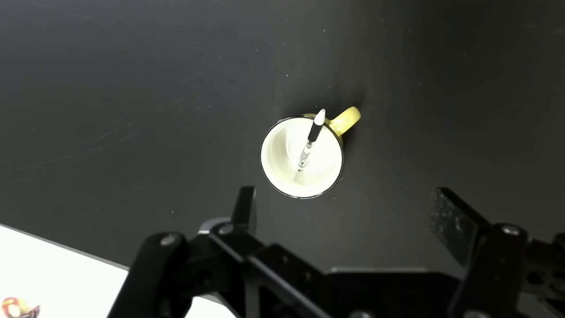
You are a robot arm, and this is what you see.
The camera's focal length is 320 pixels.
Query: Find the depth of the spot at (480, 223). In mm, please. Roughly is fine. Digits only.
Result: 125
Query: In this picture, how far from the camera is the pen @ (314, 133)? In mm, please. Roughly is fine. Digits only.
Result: 347
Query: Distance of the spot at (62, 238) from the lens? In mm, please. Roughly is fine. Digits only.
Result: 591
